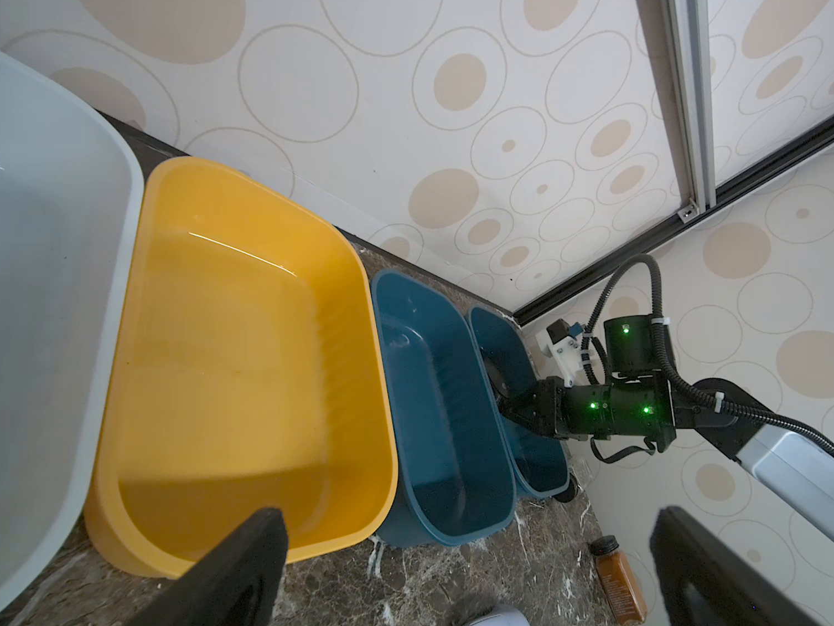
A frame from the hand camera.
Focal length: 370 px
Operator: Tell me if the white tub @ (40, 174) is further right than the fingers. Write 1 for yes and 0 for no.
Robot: 0
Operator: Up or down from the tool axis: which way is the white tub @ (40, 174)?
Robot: Up
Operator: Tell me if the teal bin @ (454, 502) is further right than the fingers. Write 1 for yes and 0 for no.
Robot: 0
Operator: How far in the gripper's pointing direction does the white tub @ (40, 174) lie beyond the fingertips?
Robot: Around 0.16 m
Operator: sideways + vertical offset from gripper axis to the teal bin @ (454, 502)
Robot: 0.01 m to the left, 0.25 m down
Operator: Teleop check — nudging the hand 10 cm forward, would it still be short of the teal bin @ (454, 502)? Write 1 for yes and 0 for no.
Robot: 1
